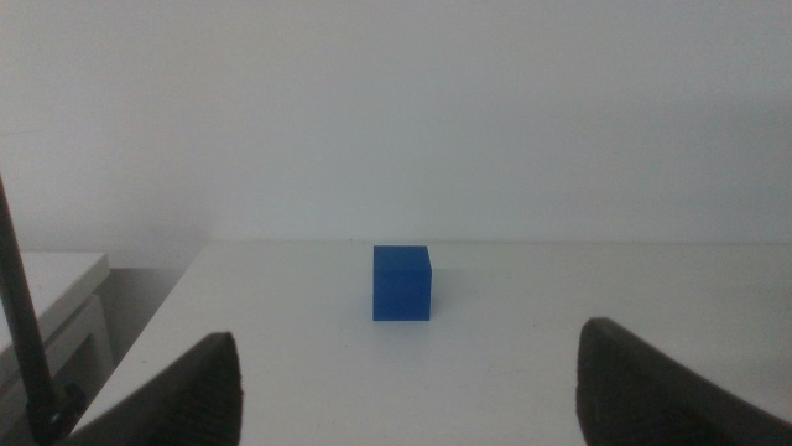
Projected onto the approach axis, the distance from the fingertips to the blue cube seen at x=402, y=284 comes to 325 millimetres.
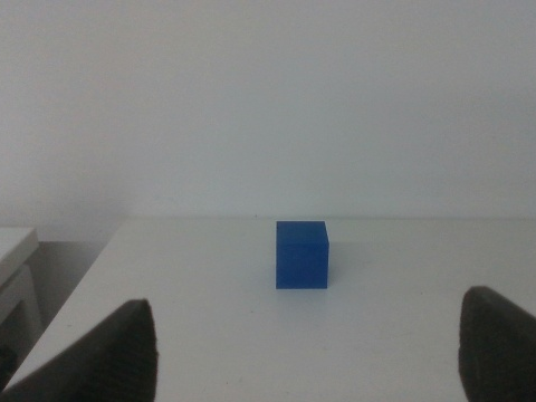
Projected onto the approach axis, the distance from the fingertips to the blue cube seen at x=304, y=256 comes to 326 millimetres.
